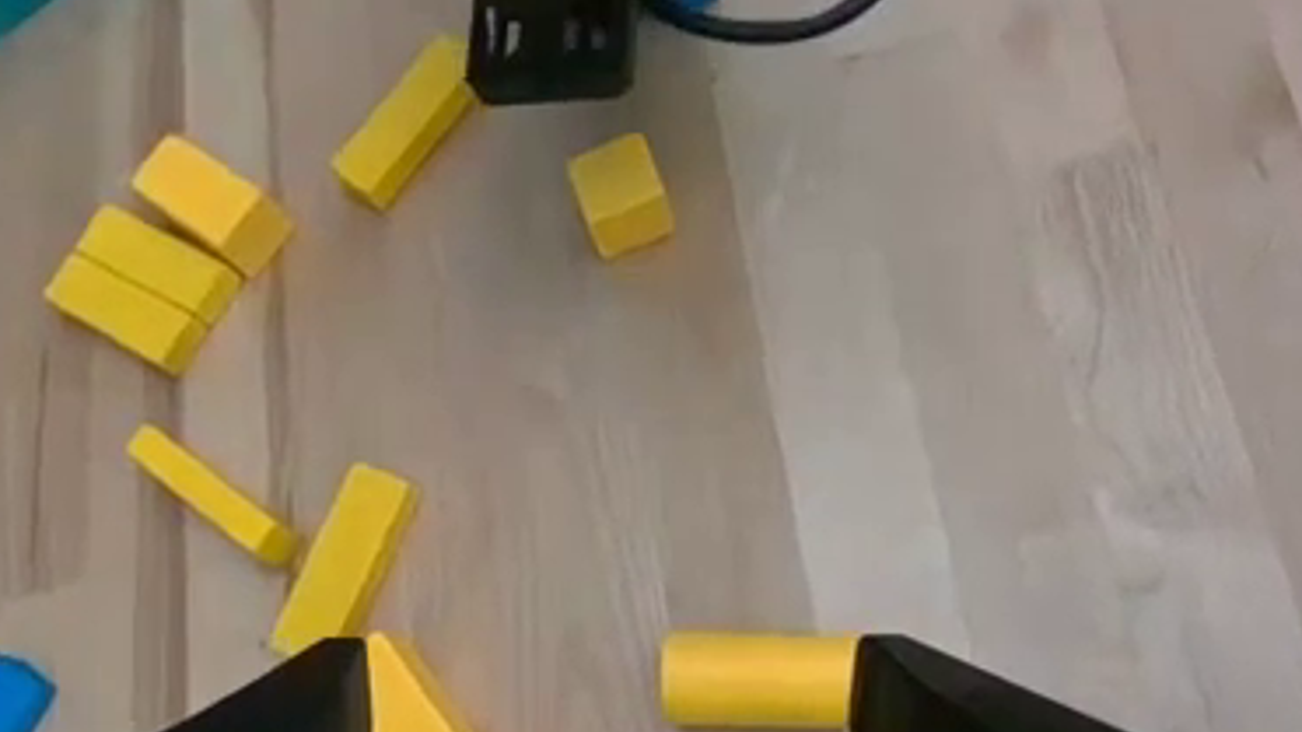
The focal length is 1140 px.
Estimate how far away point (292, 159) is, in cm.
49.2
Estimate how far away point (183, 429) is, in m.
0.467
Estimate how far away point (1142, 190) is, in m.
0.386
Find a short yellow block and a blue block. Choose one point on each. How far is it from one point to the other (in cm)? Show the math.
Short yellow block: pixel (194, 187), depth ≈ 46.6 cm
Blue block: pixel (12, 695), depth ≈ 44.1 cm
Difference across the image ≈ 21.5 cm
Depth difference = 46.6 − 44.1 = 2.5 cm
Total distance = √(difference across the image² + depth difference²) = √(21.5² + 2.5²) = 21.6 cm
